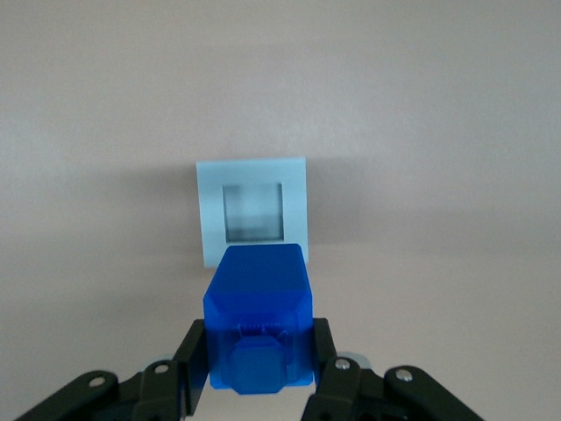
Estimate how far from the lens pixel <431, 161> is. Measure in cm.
About 36.1 cm
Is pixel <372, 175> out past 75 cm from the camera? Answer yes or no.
No
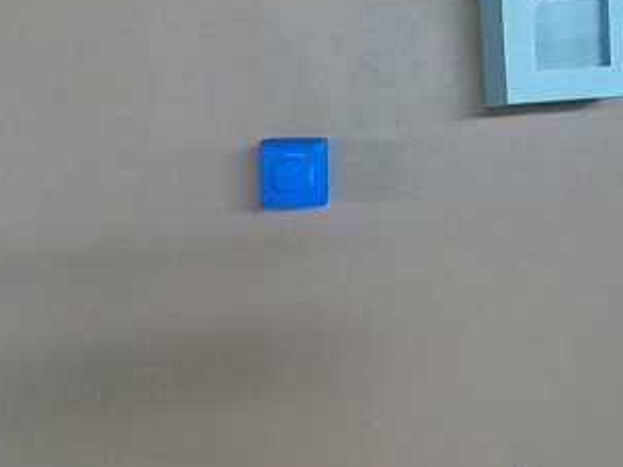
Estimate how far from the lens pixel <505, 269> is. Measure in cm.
About 60.9 cm
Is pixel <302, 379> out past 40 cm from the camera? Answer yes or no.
Yes
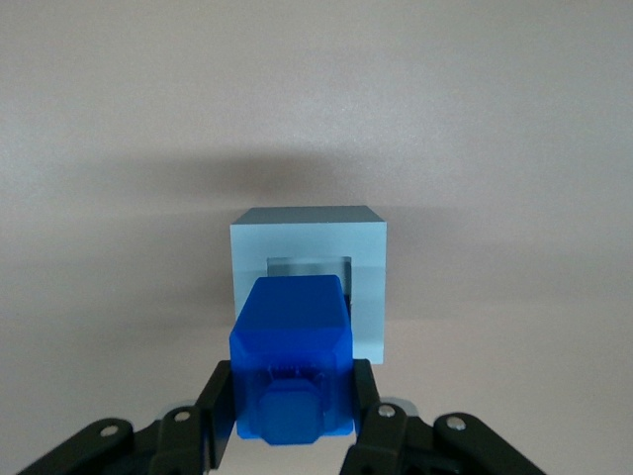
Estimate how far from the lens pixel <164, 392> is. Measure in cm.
About 32.5 cm
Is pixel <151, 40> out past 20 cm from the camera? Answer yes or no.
Yes
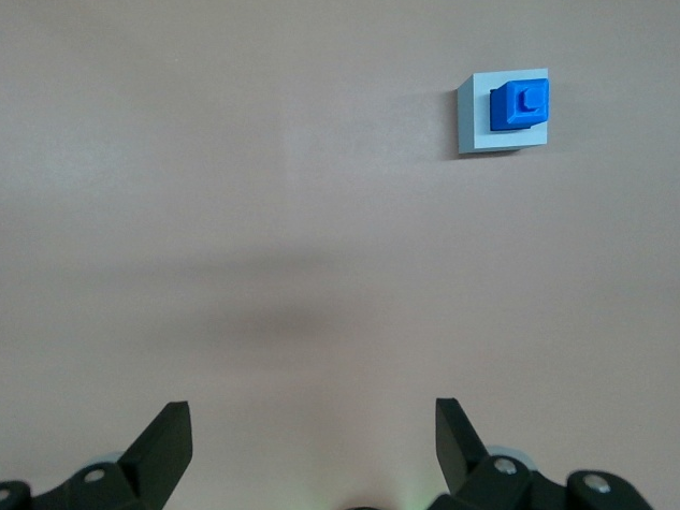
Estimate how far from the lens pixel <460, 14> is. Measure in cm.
About 56.5 cm
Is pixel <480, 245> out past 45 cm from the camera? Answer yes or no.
Yes
